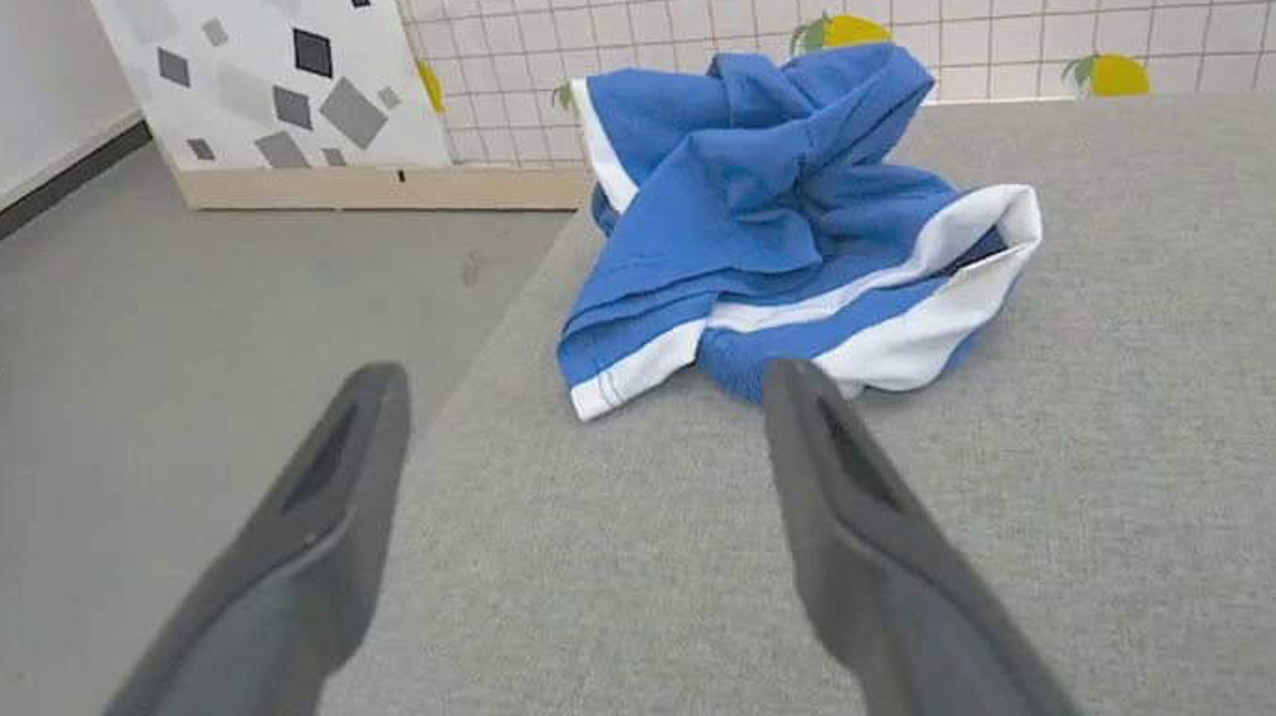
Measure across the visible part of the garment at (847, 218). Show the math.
Actual size: about 16.3 cm
Endpoints: (609, 240), (1035, 202)
Size in pixels = sqrt((1035 - 609)^2 + (240 - 202)^2) = 428 px
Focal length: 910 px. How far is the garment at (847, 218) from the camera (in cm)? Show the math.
Distance = focal length * actual size / size in pixels = 910 * 16.3 / 428 = 34.7 cm
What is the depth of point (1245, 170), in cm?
39.7
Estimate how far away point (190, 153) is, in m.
1.490
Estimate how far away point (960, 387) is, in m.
0.336
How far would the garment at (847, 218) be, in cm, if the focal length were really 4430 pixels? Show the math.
Distance = focal length * actual size / size in pixels = 4430 * 16.3 / 428 = 168.7 cm
